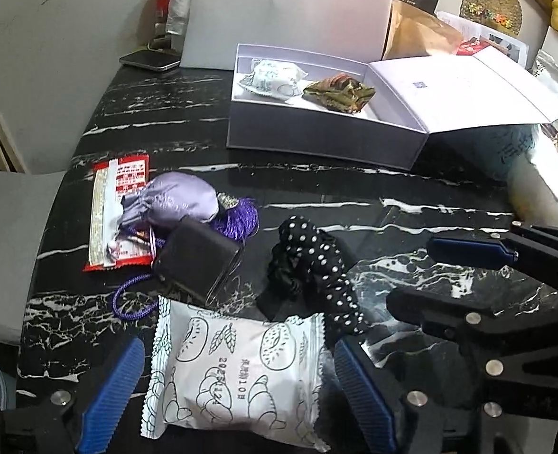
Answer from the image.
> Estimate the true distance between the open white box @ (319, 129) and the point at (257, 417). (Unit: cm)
26.8 cm
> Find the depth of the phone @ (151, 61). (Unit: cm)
45.1 cm
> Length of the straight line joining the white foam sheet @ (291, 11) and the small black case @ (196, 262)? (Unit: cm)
46.0 cm
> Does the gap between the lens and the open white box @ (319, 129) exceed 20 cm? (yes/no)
yes
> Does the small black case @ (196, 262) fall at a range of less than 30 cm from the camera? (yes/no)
yes
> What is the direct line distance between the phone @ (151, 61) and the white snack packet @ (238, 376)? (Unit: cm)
55.1 cm
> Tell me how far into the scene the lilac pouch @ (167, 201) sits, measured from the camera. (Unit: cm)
19.9 cm
